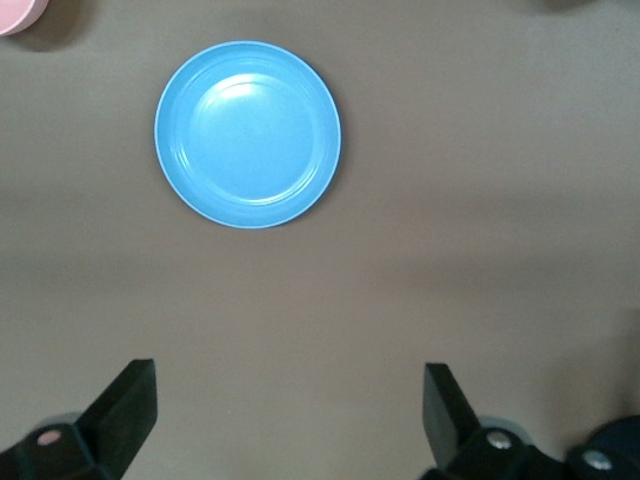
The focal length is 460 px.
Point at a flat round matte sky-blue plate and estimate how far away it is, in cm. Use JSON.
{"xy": [250, 134], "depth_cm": 50.2}
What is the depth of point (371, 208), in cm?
52.4
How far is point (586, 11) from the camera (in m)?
0.47
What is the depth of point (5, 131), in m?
0.51
